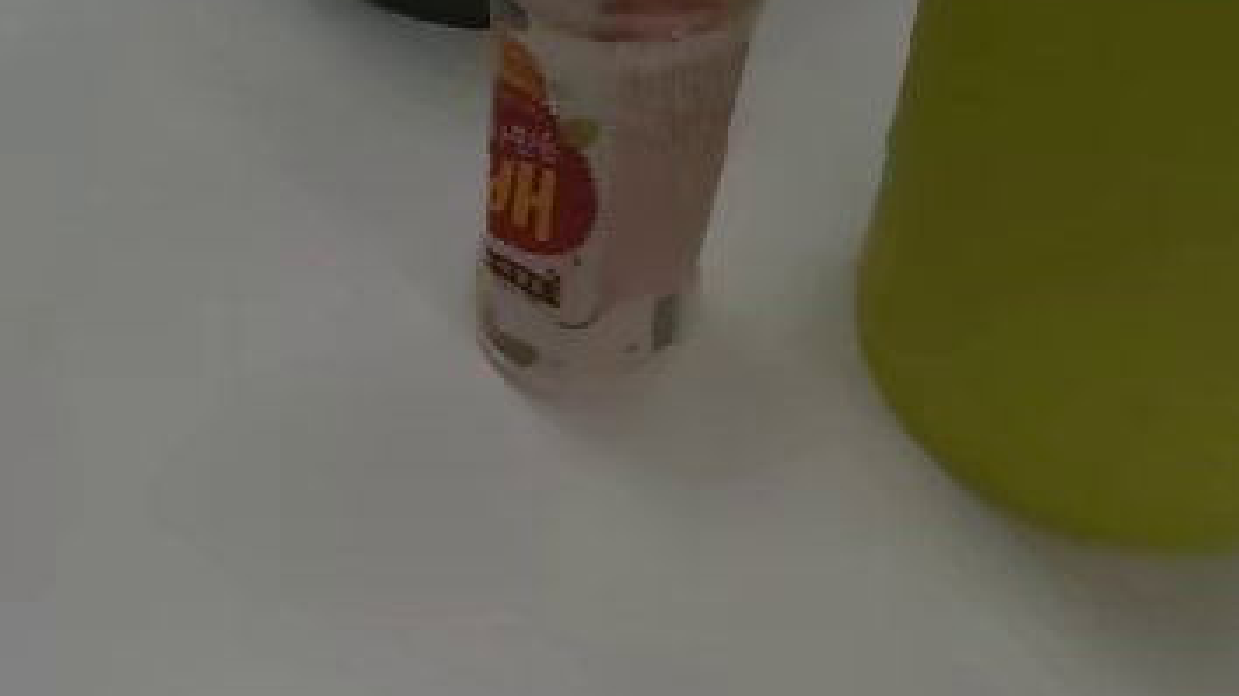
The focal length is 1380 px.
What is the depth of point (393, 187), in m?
0.47
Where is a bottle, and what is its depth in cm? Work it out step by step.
Pixel: (607, 103)
Edge pixels: (492, 3), (755, 10)
Size in the image = sqrt((755 - 492)^2 + (10 - 3)^2) = 263 px
True size: about 5.9 cm
Depth = focal length * true size / size in the image = 1380 * 5.9 / 263 = 31.0 cm
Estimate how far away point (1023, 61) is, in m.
0.29
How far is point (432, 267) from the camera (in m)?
0.44
